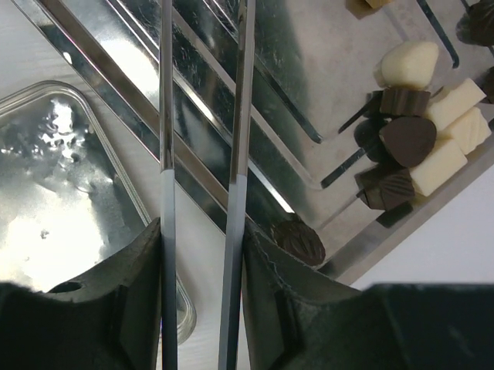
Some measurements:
The tray seen at (11, 204) is on the left or the right of the end effector?
=> Left.
How far ahead along the tool axis is the tray seen at (11, 204) from the TCP?
=> 3.8 centimeters.
